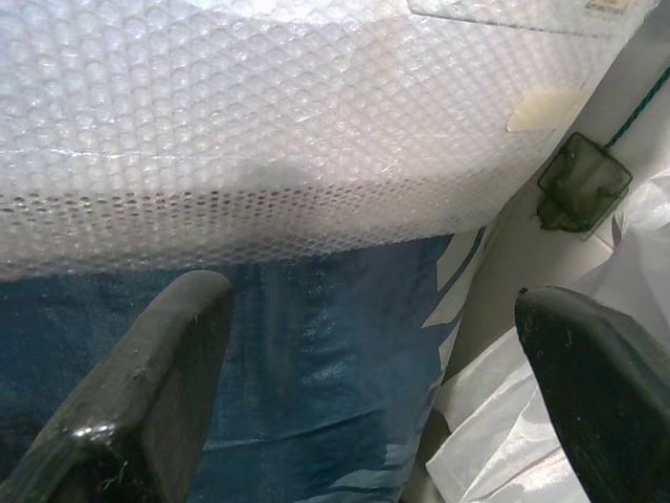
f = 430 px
Is a blue sheet in the frame? Reply YES or NO.
=> YES.
